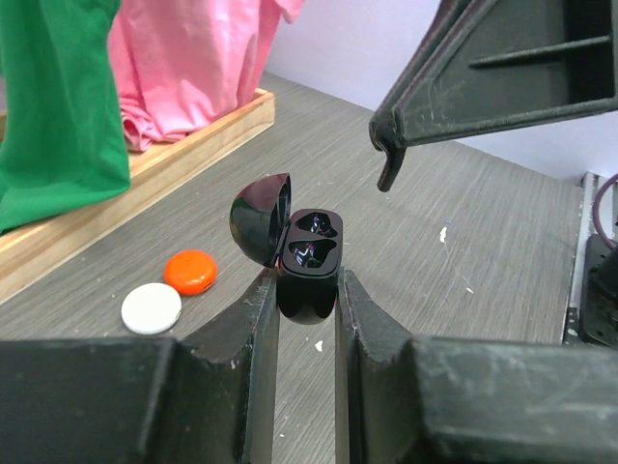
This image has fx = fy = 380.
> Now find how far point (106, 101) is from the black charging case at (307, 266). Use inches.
10.9
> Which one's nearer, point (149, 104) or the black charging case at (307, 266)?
black charging case at (307, 266)
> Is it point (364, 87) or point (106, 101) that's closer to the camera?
point (106, 101)
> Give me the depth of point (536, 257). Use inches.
18.3
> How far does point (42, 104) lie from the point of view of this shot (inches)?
13.0
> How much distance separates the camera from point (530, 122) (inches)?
5.4
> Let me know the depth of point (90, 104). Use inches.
11.8
